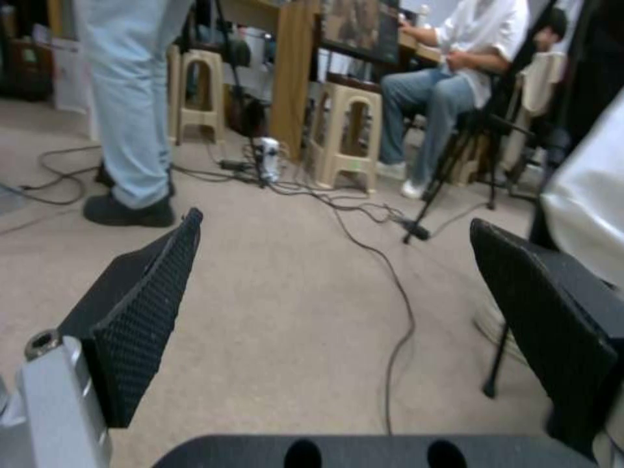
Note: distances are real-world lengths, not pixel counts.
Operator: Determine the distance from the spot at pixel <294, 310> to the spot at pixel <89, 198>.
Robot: About 0.750m, straight-line.
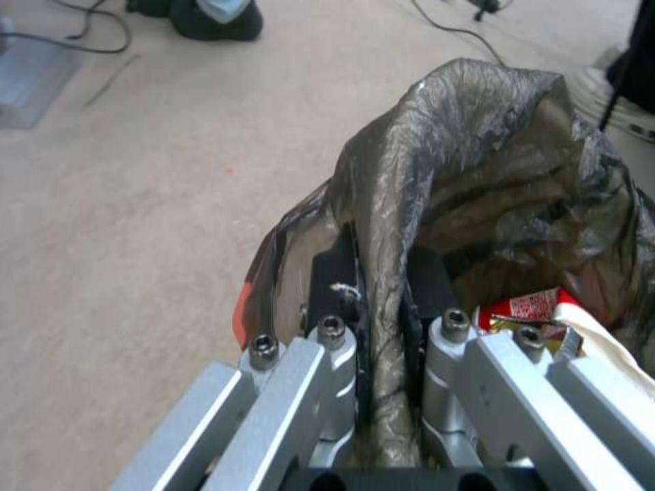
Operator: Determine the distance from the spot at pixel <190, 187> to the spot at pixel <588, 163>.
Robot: About 0.670m, straight-line.
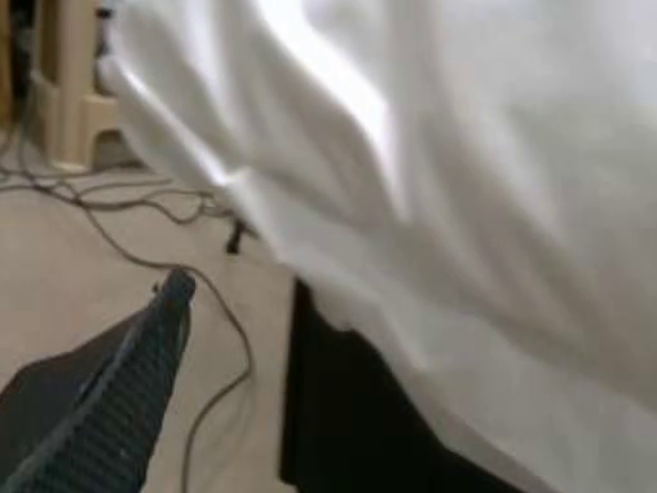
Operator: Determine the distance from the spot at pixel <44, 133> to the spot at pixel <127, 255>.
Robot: About 0.561m, straight-line.
